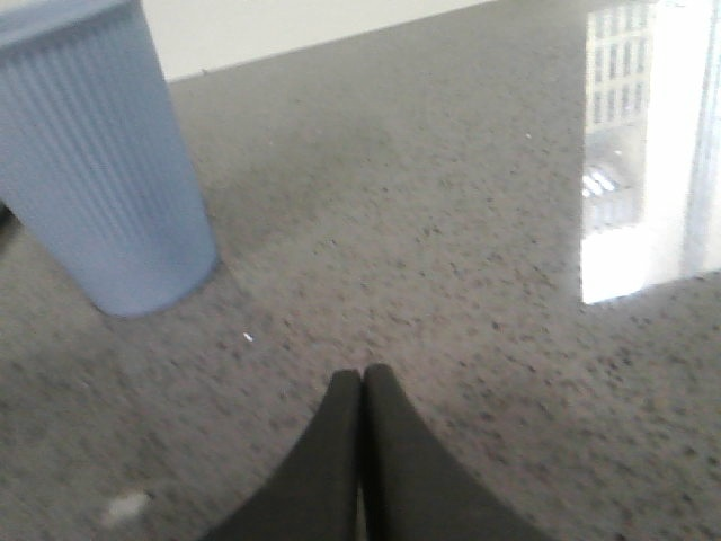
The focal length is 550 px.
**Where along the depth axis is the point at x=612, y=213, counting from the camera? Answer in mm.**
226 mm

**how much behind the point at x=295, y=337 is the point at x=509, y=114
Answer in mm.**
124 mm

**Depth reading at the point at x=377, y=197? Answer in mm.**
273 mm

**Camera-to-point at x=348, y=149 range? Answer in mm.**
327 mm

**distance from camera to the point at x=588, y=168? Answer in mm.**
258 mm

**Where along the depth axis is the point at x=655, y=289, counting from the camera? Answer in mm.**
186 mm

